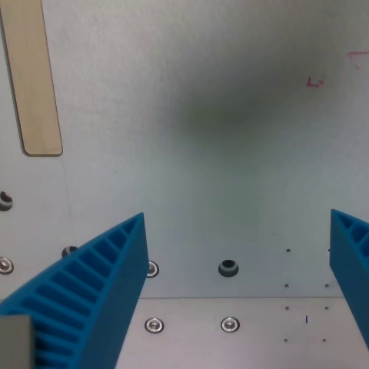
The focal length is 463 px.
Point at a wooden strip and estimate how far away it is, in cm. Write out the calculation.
Location: (33, 77)
Edges: (11, 80), (52, 74)
Apparent size = √((52 - 11)² + (80 - 74)²) = 41 px
Real size ≈ 2.4 cm
Depth = focal length · real size / apparent size = 463 · 2.4 / 41 = 27.1 cm
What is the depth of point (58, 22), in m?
0.25
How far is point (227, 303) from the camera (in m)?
0.34
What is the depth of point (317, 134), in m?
0.28
